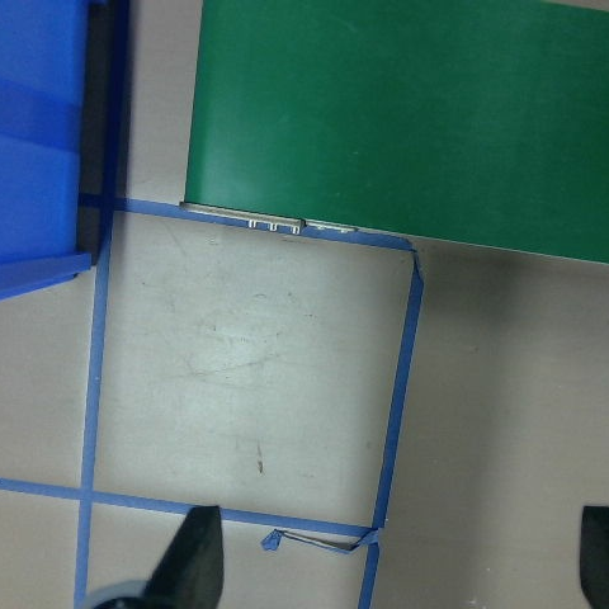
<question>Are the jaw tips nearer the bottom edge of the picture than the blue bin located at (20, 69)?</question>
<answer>yes</answer>
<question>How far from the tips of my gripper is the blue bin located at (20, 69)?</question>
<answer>0.341 m</answer>
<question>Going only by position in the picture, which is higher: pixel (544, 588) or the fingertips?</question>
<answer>the fingertips</answer>
